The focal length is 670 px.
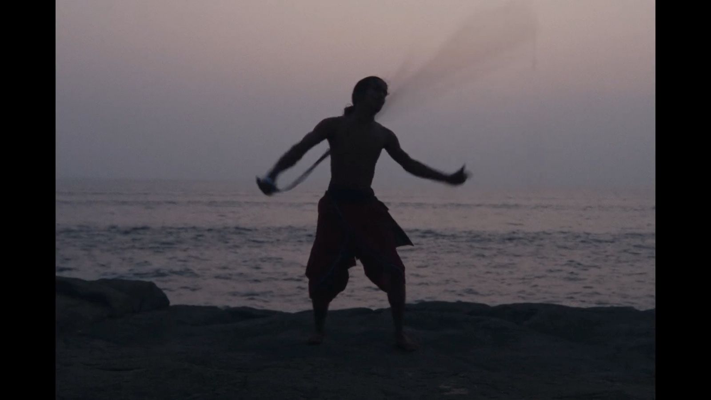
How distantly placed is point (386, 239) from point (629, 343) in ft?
6.24

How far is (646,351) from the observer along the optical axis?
4.56 m

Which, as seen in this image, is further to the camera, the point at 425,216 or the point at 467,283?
the point at 425,216

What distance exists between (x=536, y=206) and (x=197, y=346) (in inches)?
1289

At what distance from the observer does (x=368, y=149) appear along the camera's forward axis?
4609 millimetres

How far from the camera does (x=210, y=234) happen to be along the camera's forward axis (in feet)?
76.3

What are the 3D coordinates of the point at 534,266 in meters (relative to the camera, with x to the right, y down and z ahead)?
(4.37, 1.62, 16.38)

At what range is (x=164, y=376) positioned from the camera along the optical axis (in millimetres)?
3668

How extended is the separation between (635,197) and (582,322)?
45752 millimetres

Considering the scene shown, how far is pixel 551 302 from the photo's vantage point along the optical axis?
11.1 metres

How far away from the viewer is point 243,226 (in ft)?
84.5

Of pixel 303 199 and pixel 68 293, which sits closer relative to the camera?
pixel 68 293

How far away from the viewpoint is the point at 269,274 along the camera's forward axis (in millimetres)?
14141

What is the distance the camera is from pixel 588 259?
1745 cm

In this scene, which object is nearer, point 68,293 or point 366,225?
point 366,225

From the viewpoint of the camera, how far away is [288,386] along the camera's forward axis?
11.5 feet

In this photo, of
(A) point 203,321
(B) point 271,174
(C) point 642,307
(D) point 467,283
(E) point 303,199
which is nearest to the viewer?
(B) point 271,174

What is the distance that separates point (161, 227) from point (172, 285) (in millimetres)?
13143

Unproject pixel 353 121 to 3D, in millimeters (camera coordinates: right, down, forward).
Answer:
(-14, -535, 4582)

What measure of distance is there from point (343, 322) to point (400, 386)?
1784 millimetres

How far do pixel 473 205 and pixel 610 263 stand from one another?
18486 mm

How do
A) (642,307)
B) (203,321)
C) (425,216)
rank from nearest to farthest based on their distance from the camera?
1. (203,321)
2. (642,307)
3. (425,216)

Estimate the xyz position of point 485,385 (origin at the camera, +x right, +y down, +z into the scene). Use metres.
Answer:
(0.71, 1.01, 3.67)
